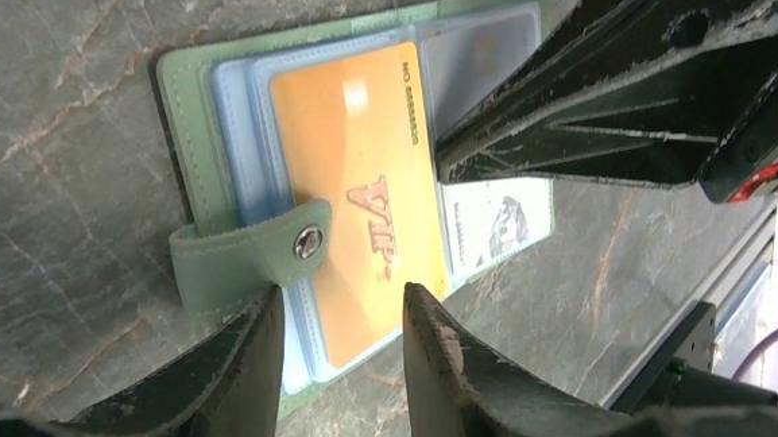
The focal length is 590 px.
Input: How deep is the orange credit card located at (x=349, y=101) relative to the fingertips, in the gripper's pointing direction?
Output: 4.8 centimetres
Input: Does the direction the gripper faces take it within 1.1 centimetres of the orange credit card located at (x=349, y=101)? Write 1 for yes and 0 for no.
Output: 0
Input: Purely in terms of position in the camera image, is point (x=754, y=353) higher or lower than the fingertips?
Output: lower
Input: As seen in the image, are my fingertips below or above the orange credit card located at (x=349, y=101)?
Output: below
